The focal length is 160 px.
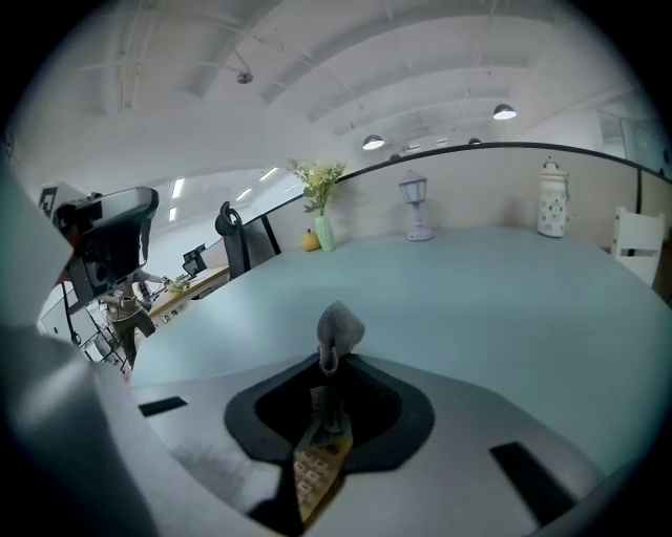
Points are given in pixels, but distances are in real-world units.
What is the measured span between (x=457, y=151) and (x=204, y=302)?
95.8cm

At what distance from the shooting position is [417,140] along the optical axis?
390.4 cm

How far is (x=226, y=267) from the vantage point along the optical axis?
1180 millimetres

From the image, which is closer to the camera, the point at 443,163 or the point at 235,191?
the point at 443,163

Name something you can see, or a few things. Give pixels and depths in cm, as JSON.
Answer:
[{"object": "cloth", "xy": [338, 330], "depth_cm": 10.3}]

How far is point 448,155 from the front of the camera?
34.6 cm

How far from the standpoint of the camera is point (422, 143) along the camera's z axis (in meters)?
3.882

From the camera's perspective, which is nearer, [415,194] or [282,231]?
[415,194]

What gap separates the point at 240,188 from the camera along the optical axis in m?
4.376

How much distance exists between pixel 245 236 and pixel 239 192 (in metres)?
5.368

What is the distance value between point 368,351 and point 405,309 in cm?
7.6

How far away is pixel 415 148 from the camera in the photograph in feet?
13.411

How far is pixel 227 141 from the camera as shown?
74.69 inches

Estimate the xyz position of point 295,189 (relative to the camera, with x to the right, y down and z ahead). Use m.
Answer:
(-1.334, -2.738, 4.714)

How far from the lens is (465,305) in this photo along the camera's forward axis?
0.159 metres

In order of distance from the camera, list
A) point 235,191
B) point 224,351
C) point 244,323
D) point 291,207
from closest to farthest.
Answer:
point 224,351
point 244,323
point 291,207
point 235,191

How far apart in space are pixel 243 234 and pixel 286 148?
3266 mm

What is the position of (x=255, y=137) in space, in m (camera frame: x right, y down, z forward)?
(-1.527, -2.562, 2.257)
